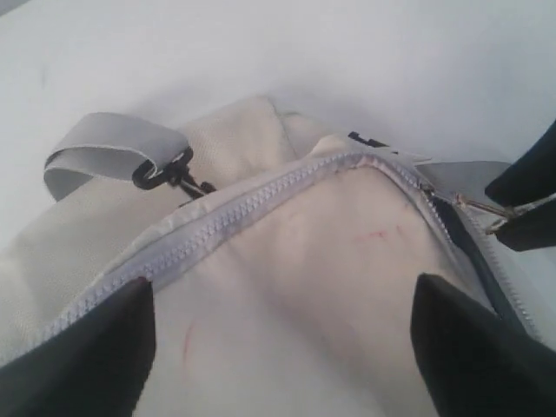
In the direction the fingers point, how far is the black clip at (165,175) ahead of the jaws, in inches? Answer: 5.7
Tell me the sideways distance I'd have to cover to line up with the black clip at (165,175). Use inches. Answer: left: 2.7
